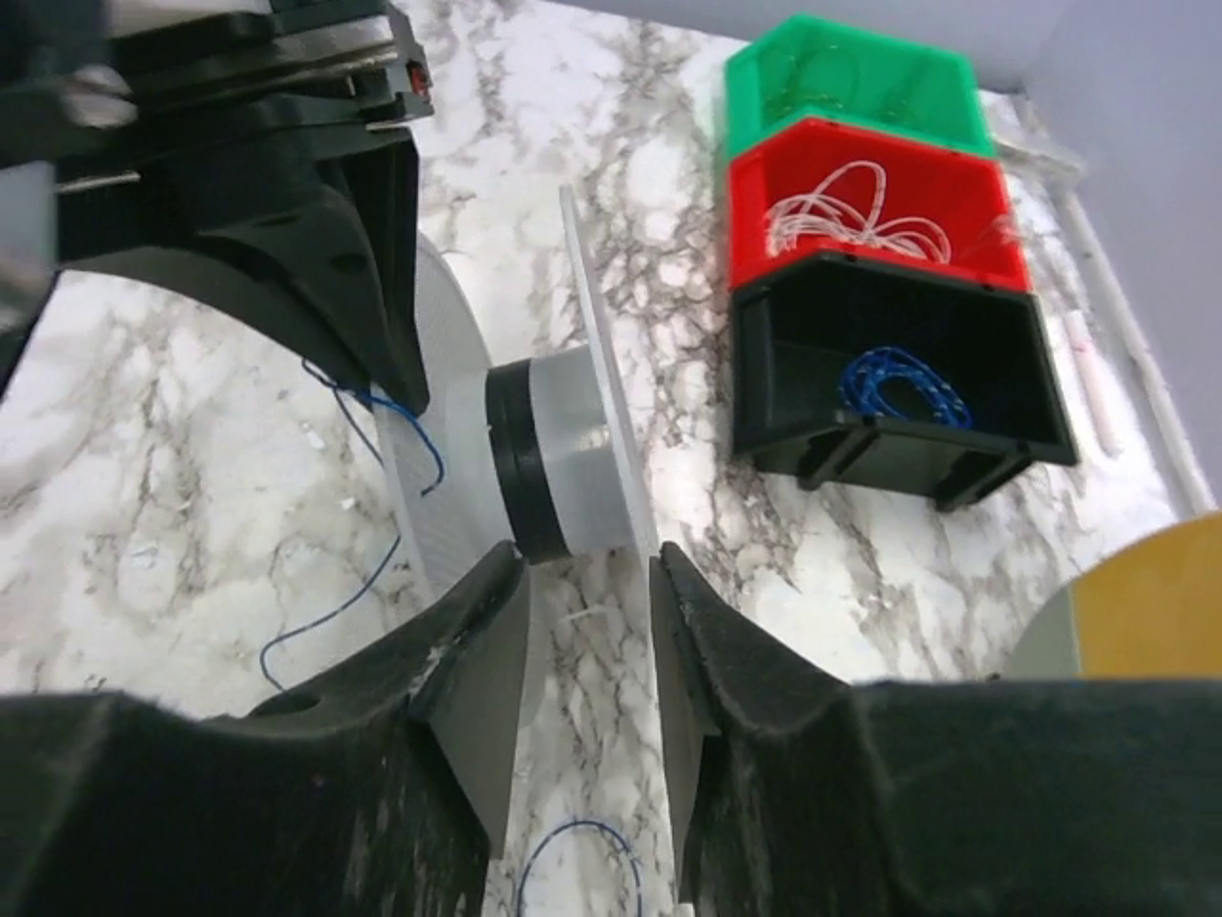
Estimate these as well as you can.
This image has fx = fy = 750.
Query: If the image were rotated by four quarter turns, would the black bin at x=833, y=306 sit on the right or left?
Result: right
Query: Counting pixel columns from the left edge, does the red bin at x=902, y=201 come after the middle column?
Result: yes
